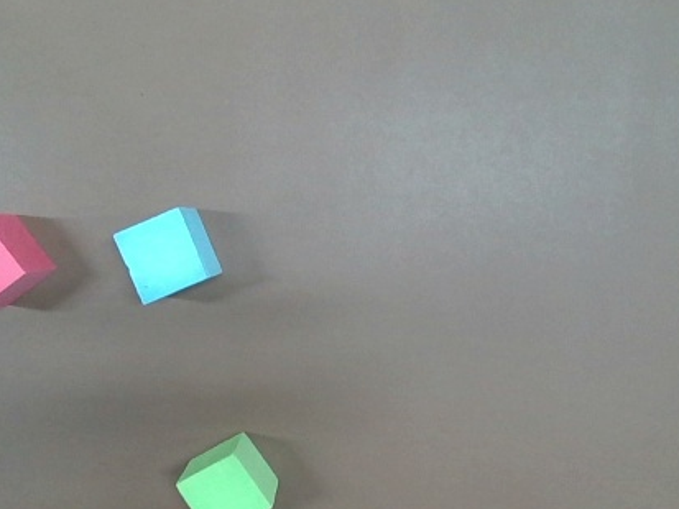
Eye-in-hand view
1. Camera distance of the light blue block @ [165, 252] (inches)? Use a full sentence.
From where the picture was taken, the light blue block @ [165, 252] is about 19.8 inches away.
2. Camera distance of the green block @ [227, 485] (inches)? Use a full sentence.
From where the picture was taken, the green block @ [227, 485] is about 21.0 inches away.
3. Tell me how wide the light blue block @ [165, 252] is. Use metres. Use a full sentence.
Edge to edge, the light blue block @ [165, 252] spans 0.069 metres.
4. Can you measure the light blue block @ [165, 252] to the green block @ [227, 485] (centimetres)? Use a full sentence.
The segment joining the light blue block @ [165, 252] and the green block @ [227, 485] has a length of 19.9 centimetres.
